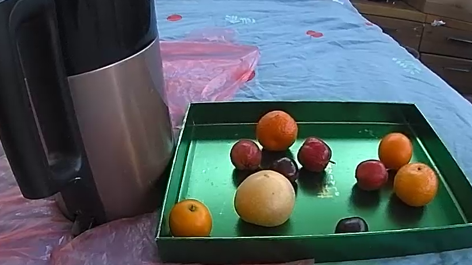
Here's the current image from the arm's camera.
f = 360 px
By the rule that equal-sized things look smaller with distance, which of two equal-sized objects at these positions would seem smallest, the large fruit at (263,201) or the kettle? the large fruit
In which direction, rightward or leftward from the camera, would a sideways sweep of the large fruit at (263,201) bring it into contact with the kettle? leftward
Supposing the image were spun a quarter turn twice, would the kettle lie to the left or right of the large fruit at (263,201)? right
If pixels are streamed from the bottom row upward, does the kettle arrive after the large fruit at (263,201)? yes
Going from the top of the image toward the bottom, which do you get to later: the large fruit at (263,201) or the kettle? the large fruit
